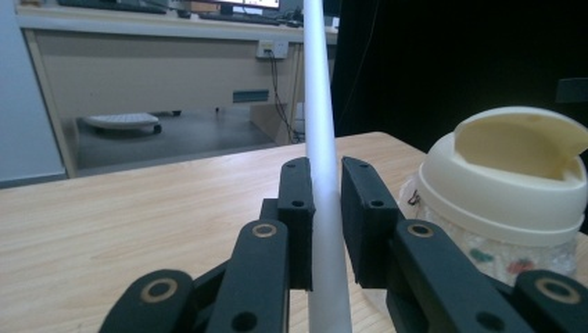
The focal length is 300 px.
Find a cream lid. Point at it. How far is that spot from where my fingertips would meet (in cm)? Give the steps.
Where the fingertips would meet: at (319, 186), depth ≈ 11.4 cm
Cream lid: at (501, 178), depth ≈ 23.6 cm
Forward = object depth − fingertip depth = 23.6 − 11.4 = 12.2 cm
Right of the fingertips ≈ 15.4 cm
Down from the fingertips ≈ 0.2 cm
Distance = √(forward² + right² + down²) = √(12.2² + 15.4² + 0.2²) = 19.6 cm
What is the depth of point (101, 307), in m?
0.276
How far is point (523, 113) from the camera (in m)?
0.234
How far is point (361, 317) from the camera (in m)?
0.300
